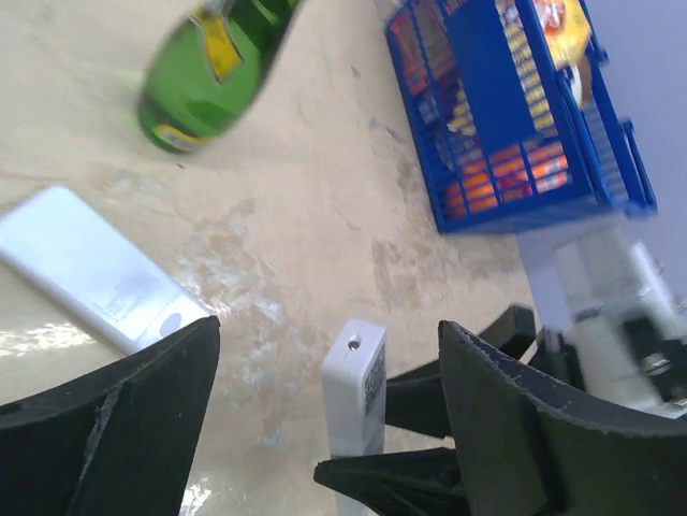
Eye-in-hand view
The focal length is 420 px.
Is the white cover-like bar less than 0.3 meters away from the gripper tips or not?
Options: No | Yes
Yes
